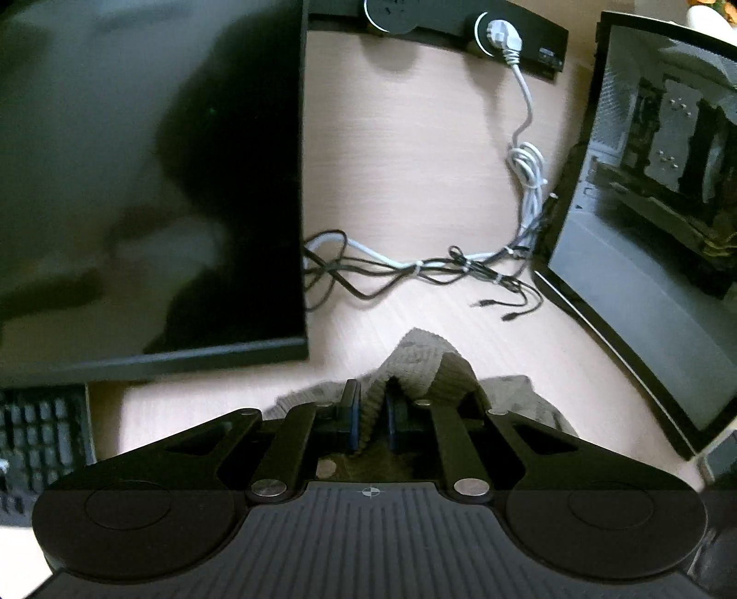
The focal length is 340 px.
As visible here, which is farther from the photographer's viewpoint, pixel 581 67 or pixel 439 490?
pixel 581 67

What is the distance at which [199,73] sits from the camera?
0.112 metres

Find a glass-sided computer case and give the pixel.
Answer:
(653, 184)

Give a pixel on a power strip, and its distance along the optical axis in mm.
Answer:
(460, 23), 270 mm

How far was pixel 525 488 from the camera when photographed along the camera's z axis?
60mm

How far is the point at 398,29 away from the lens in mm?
258

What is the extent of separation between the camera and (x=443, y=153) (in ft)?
1.307

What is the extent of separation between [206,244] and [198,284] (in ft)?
0.076

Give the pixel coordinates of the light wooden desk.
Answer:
[406, 161]

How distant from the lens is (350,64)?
0.299m

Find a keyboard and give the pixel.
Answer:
[41,428]

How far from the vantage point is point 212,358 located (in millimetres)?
197

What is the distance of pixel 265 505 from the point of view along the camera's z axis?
58mm

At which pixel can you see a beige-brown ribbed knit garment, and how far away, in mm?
(428,363), 117 mm

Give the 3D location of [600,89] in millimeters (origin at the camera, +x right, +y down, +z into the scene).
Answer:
(286, -286, 300)

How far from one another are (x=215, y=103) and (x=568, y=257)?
18.00 inches

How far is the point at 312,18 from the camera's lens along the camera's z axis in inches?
9.76

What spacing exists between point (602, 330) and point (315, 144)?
1.379ft

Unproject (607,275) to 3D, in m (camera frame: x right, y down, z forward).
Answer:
(0.299, -0.052, 0.375)

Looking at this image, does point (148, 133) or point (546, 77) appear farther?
point (546, 77)

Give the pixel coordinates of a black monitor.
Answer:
(137,184)

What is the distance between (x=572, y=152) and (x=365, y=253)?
32.3 centimetres

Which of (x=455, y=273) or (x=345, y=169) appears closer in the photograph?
(x=345, y=169)
